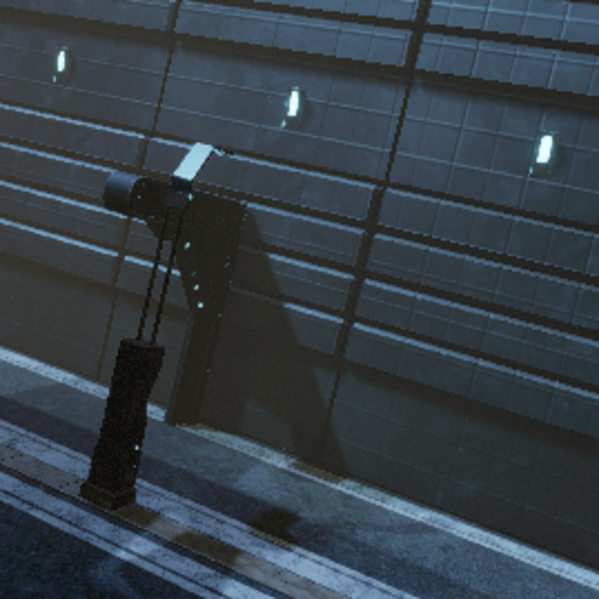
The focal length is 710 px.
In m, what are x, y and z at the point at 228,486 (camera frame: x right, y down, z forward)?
(-1.17, 3.29, 12.96)

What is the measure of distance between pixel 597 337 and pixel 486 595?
494 centimetres

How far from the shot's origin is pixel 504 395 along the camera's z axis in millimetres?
13039

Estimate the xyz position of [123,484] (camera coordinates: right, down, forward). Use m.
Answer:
(-2.55, 2.75, 11.19)

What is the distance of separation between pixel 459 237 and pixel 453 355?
2287 mm

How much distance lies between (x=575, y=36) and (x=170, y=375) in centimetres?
1118

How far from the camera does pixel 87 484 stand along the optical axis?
11262 millimetres

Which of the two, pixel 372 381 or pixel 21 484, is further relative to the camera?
pixel 372 381

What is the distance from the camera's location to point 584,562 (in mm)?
12707

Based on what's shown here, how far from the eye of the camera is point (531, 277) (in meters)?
12.8

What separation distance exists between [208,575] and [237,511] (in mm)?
2233

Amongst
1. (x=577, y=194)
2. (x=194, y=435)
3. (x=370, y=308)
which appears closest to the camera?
(x=577, y=194)

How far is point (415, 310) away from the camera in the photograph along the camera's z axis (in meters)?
13.9

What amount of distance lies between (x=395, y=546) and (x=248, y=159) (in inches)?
339

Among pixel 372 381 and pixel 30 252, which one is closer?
pixel 372 381

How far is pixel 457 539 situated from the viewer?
12589 millimetres

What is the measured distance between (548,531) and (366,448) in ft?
12.7

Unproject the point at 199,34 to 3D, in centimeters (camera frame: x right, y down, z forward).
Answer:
(-215, -599, 1631)

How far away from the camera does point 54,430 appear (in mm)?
13969

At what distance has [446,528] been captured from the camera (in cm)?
1300

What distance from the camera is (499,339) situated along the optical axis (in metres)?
13.1

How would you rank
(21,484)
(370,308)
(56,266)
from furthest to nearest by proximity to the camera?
1. (56,266)
2. (370,308)
3. (21,484)

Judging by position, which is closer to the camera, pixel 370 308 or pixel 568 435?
pixel 568 435
